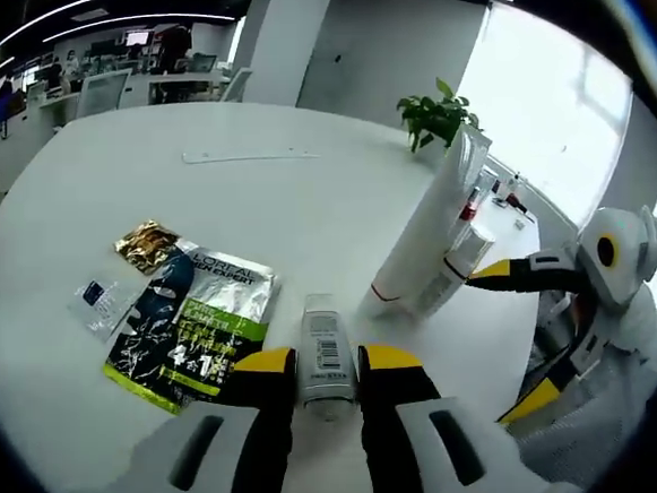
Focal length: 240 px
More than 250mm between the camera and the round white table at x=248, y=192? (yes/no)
yes

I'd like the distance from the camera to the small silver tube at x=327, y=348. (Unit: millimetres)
It's 112mm away.

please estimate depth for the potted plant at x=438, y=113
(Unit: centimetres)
It's roughly 74.2cm from the lens.

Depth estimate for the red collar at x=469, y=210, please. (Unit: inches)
Somewhere near 6.9in.

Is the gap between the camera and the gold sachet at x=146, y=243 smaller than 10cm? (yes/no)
no

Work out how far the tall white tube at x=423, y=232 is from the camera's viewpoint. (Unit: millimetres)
Estimated at 159mm.

